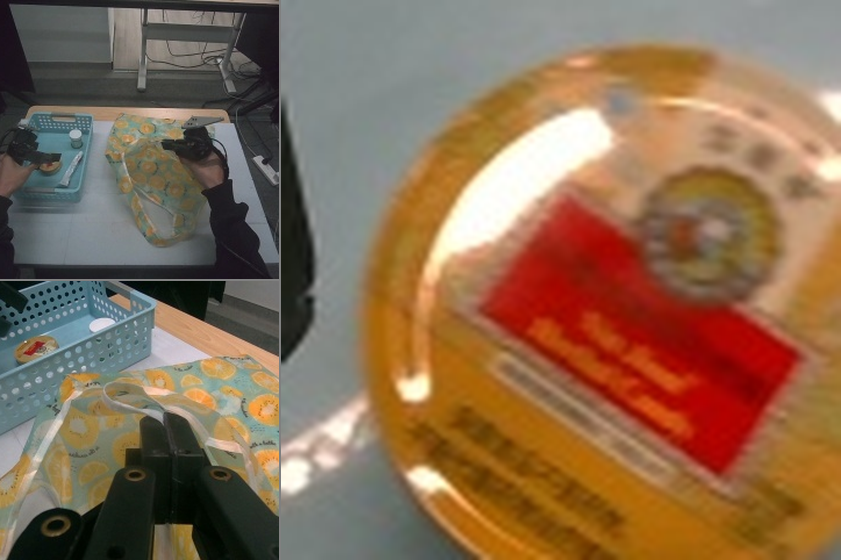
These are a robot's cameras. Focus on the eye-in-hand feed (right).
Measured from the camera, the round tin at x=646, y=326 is 14.6 cm away.
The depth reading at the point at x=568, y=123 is 15.1 cm.
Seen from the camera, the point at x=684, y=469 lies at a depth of 14.3 cm.
